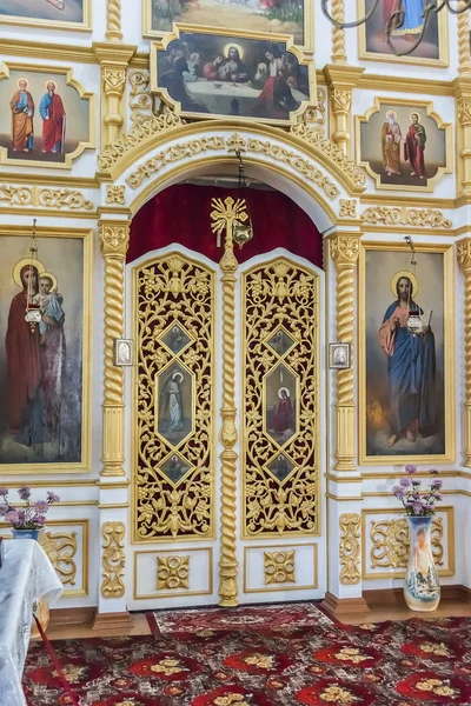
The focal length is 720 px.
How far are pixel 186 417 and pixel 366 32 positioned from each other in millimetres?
3281

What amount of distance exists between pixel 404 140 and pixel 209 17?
1.75 m

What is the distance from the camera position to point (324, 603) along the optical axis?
5297 millimetres

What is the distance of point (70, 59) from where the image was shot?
5117mm

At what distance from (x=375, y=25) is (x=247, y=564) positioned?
4.26m

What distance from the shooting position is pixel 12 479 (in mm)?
4914

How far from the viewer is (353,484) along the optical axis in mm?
5230

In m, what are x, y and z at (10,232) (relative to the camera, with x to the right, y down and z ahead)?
(-1.56, -0.83, 4.96)

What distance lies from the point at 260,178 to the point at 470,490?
9.30ft

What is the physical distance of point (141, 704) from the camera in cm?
358

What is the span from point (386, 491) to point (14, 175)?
3.53 metres

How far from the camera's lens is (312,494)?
5.45 m

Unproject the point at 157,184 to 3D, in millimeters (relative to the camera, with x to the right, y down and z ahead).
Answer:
(-546, -1179, 5008)

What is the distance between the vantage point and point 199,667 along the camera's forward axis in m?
4.04

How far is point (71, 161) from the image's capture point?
5062 millimetres

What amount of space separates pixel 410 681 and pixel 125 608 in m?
1.95

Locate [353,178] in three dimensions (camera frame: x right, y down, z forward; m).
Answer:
(0.87, -1.28, 5.25)

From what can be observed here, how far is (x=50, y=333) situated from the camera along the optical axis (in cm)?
502
